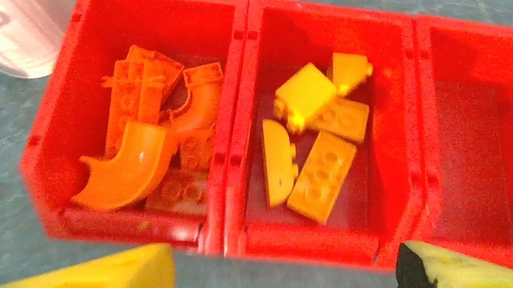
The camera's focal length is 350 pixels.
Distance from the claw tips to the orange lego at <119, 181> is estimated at 17.6 centimetres.
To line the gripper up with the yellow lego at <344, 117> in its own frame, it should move 5.4 centimetres right and 4.4 centimetres down.
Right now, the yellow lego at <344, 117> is 21.4 centimetres from the gripper tips.
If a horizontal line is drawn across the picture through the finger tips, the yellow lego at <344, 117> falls above it.
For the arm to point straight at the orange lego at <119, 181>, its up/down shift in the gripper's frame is 5.9 centimetres down.
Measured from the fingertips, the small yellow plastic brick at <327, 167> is 17.7 centimetres away.
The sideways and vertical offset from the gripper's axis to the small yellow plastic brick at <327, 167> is 3.5 centimetres right and 6.7 centimetres down.
